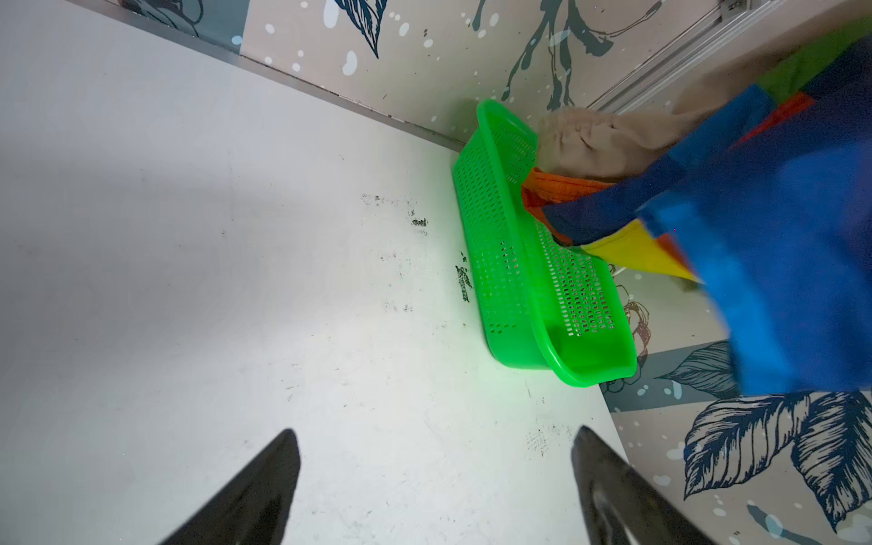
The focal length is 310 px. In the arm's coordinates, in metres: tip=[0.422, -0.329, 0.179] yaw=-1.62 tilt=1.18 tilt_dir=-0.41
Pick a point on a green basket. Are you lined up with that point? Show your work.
Green basket: pixel (549, 301)
Where the gripper would land if lowered straight down: (265, 465)
Error right in the image: about 0.345 m
Error up in the image: about 0.206 m
Image right, in the arm's axes = (cos(yaw), sin(yaw)) = (cos(-1.62), sin(-1.62)) = (-0.049, -0.999)
Image up, in the arm's axes = (-sin(yaw), cos(yaw)) = (0.999, -0.049)
Move = error right * image right + error up * image up = 0.345 * (-0.049, -0.999) + 0.206 * (0.999, -0.049) = (0.189, -0.355) m
Target = tip + move = (0.422, -0.329) + (0.189, -0.355) = (0.611, -0.684) m
Length of the move = sqrt(0.189^2 + (-0.355)^2) = 0.402 m
Lined up (within 0.02 m)? 0.402 >= 0.02, so no
